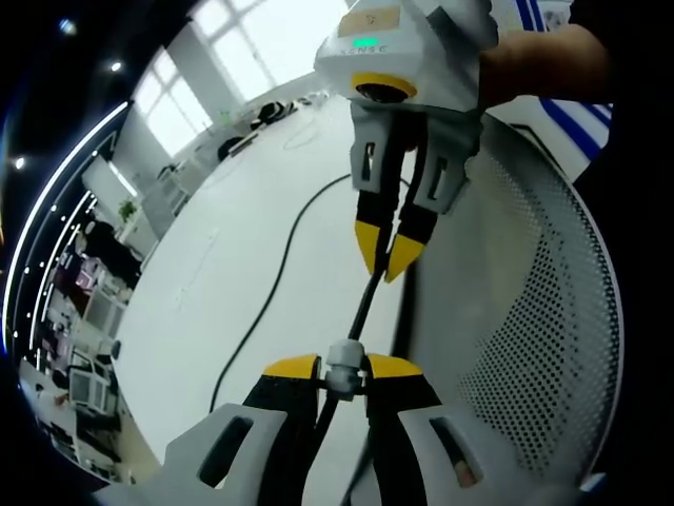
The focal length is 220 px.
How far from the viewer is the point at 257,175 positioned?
775 mm

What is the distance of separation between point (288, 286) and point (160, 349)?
0.46 meters

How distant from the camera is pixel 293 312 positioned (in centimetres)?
36.1

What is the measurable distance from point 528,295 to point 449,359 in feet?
0.49

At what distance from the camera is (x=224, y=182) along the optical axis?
0.90 metres

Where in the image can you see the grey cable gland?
[341,361]

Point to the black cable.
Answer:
(369, 295)

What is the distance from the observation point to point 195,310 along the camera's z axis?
0.46 meters

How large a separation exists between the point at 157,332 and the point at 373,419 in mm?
731

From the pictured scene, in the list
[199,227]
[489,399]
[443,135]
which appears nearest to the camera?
[443,135]

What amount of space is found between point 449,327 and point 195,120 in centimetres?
370.5

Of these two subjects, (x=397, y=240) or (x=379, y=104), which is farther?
(x=397, y=240)

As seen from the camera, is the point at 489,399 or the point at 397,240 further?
the point at 489,399

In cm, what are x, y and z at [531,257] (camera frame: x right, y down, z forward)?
(29.8, 0.5, 25.3)

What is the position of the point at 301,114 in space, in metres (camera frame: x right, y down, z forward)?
(-0.232, -0.847, 1.148)

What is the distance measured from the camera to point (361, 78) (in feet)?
0.22

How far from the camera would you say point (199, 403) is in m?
0.30

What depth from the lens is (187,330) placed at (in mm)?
433

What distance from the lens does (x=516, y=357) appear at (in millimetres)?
193
